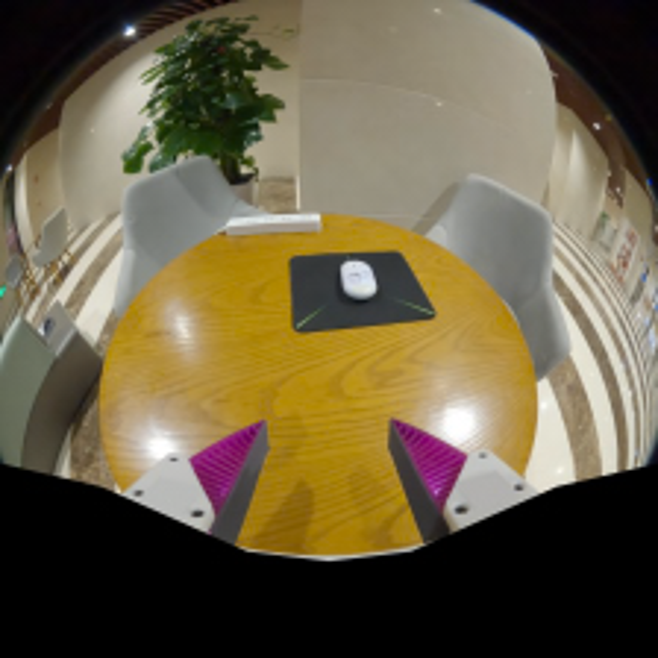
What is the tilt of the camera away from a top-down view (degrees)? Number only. 39
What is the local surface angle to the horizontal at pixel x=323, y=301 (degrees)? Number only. 0
